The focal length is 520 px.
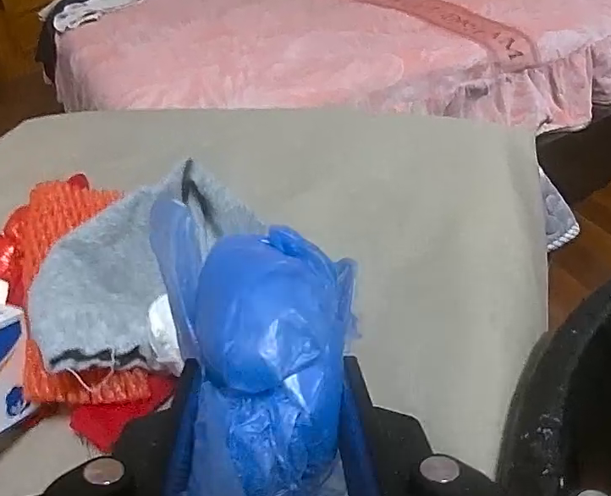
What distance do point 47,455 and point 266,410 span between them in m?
0.183

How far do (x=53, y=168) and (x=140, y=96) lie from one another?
0.938 feet

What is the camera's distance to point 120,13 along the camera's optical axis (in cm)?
128.6

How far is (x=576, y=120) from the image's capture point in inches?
37.57

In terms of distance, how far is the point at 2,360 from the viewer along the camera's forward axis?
20.5 cm

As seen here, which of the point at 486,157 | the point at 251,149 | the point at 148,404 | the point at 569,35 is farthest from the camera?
the point at 569,35

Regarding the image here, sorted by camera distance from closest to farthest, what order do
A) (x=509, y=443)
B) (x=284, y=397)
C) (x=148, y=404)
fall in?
(x=284, y=397), (x=509, y=443), (x=148, y=404)

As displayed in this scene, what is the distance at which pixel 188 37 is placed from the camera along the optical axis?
0.948 m

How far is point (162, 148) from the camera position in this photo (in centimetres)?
47.1

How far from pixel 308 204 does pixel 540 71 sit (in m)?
0.751

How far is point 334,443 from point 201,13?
3.905 feet

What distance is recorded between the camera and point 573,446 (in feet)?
0.659

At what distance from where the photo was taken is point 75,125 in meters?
0.553

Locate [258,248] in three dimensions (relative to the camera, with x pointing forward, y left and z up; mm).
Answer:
(128, 12, 0)

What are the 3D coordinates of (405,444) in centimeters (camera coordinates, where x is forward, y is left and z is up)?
(8.6, -1.8, -3.4)

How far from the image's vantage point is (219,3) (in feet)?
3.937

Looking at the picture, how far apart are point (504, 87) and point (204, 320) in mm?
888

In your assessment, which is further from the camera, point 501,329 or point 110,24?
point 110,24

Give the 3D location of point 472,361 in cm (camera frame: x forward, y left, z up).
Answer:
(24.7, -8.4, -5.7)

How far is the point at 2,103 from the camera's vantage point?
2.366 meters

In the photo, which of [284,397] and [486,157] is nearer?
[284,397]

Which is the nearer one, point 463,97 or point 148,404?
point 148,404

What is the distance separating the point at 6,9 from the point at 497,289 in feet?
10.541
